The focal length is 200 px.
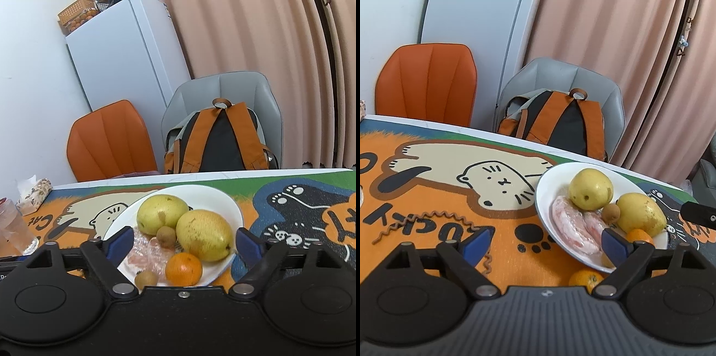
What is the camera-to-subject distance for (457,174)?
308 millimetres

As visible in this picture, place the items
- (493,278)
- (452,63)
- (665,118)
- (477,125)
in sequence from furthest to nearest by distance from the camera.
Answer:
(665,118)
(477,125)
(452,63)
(493,278)

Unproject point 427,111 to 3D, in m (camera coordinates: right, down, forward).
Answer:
(-0.525, -0.316, 0.831)

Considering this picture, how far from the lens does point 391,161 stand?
0.950 feet

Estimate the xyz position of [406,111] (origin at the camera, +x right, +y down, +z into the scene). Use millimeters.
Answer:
(-615, -309, 769)

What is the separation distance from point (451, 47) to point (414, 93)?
266 millimetres

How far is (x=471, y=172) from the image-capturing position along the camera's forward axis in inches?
12.68

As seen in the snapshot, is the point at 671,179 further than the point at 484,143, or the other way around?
the point at 671,179

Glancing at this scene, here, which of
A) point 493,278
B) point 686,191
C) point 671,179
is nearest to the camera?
point 493,278

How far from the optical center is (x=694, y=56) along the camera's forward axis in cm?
99.2

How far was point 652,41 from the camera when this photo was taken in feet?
3.398

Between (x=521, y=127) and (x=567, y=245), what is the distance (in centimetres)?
48.4

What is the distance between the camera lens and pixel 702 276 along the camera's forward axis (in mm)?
50

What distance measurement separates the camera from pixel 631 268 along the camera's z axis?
0.069 metres

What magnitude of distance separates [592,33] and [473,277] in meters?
1.492

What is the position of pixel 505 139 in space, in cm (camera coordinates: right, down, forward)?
(-7.1, -8.2, 42.8)

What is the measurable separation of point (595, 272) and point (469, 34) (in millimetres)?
1040

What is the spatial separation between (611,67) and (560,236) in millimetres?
1386

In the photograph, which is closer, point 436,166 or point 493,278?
point 493,278

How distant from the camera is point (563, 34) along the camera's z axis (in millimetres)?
1122

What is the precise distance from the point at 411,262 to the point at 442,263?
0.049 feet

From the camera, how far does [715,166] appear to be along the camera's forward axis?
1451 mm

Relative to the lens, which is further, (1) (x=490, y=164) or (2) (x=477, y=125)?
(2) (x=477, y=125)
